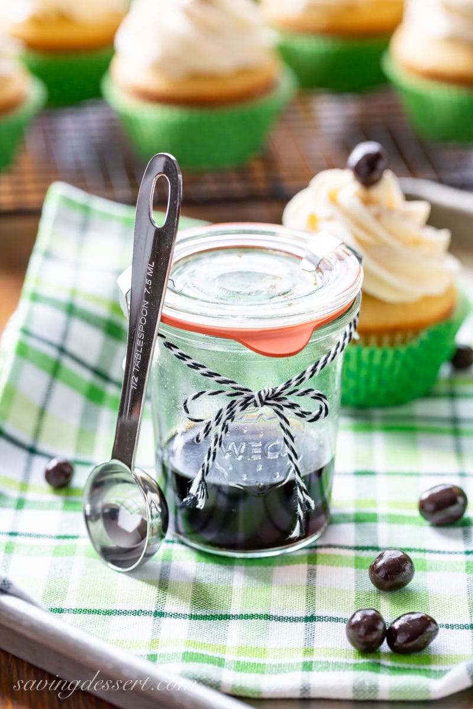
**Question:** Distance from camera: which is greater, the metal measuring spoon or the green cupcake liner located at (200, 126)?
**Answer:** the green cupcake liner

**Question:** Work out how far the glass jar lid located at (259, 285) is from the camera's viewpoint.
**Answer:** 38.7 centimeters

**Question:** Depth of the black and white twine from the viewer?
**Answer:** 37.4 centimeters

**Question:** Please tell me the depth of pixel (372, 54) as seen from the camera.
**Answer:** 73.5 centimeters

**Question:** Check whether the distance from the camera to the cupcake located at (391, 276) exceeds 80 centimeters. Yes or no?
**Answer:** no

**Question:** How far would I have to move to get from the green cupcake liner located at (200, 126) to the cupcake located at (391, 276) in a straight line?
**Answer:** 20.8 centimeters

**Question:** How far back from the lens is the glass jar located at (250, 348)?
**Answer:** 36.4 centimeters

**Question:** Let me know whether pixel (69, 508) is farther from the camera than 90 centimeters. Yes or no?
**Answer:** no

